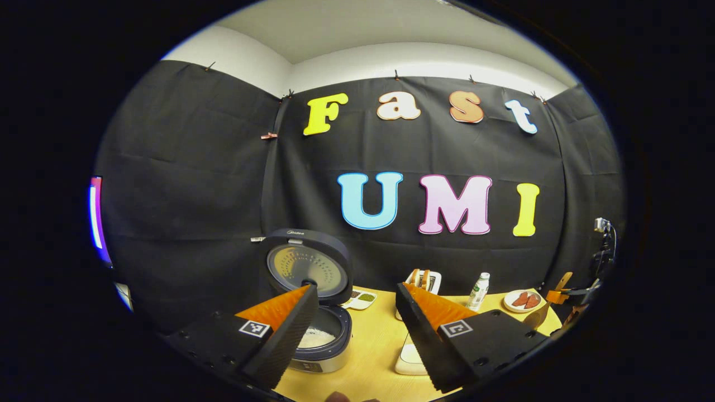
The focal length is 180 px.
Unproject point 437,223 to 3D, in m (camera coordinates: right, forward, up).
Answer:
(0.382, 0.783, -0.109)

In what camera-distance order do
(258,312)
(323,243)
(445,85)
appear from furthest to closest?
(445,85) > (323,243) > (258,312)

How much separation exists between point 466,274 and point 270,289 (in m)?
1.215

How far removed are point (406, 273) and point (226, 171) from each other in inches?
45.62

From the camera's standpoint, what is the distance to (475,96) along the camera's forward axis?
67.5 centimetres

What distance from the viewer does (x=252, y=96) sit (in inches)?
33.42

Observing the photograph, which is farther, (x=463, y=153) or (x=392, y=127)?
(x=392, y=127)

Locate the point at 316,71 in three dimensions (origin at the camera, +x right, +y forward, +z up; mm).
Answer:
(-346, 1088, 1269)

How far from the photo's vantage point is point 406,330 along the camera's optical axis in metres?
0.464

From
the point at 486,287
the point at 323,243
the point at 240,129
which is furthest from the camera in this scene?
the point at 240,129

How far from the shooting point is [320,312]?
42.1cm

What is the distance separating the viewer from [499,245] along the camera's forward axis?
630mm

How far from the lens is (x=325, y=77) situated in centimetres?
103.5

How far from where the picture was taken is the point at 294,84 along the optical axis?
1.144 m

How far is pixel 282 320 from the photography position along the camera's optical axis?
0.260 ft

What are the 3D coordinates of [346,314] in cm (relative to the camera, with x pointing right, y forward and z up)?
(-3.1, 40.7, -34.9)

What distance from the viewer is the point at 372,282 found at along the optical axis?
883 mm

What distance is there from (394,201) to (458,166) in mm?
375

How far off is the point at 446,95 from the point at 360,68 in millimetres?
668

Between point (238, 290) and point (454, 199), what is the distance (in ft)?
4.368

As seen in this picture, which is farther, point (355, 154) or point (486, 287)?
point (355, 154)

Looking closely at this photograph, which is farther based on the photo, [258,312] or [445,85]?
[445,85]

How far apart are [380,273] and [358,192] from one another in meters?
0.499
